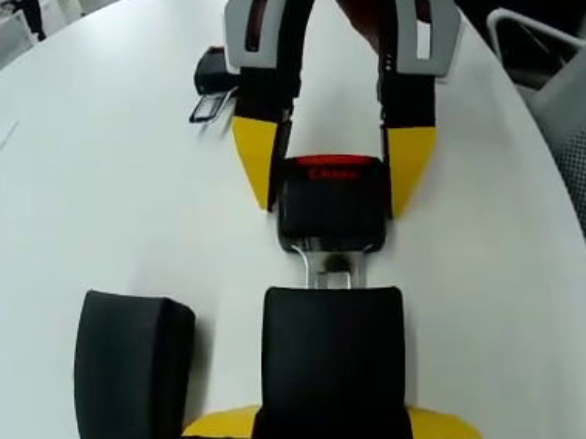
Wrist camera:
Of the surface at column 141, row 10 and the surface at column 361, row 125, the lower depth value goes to the surface at column 361, row 125.
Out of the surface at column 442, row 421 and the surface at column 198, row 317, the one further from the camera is the surface at column 198, row 317.
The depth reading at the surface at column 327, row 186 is 14.4 centimetres.
